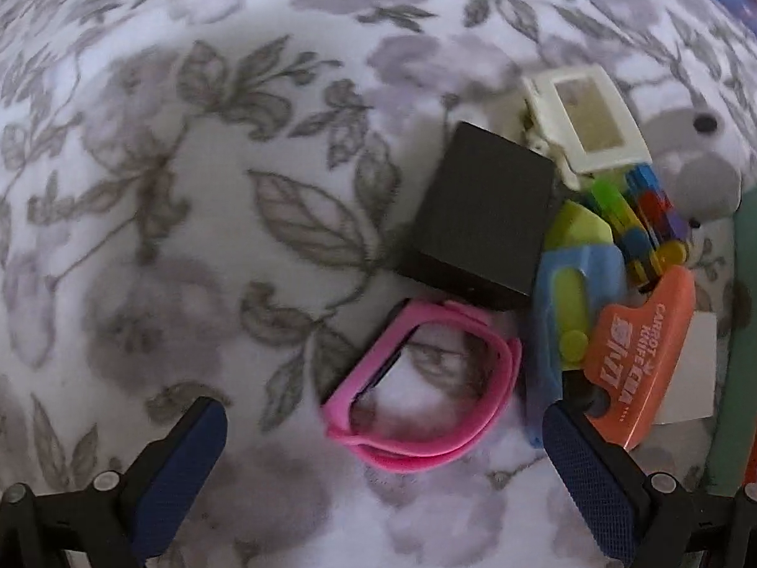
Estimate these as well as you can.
[request] If you stuck a marker halfway between the orange peeler and the pink watch, which side of the marker would the orange peeler be on, right or left? Answer in JSON.
[reply] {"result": "right"}
[request] Reading the scene right to left like a line of text, which comes first, the orange peeler or the pink watch? Answer in JSON.
[reply] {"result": "the orange peeler"}
[request] Is the horizontal gap from the floral cloth at pixel (x=159, y=185) to the left edge bigger than half the image width? Answer in JSON.
[reply] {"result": "no"}
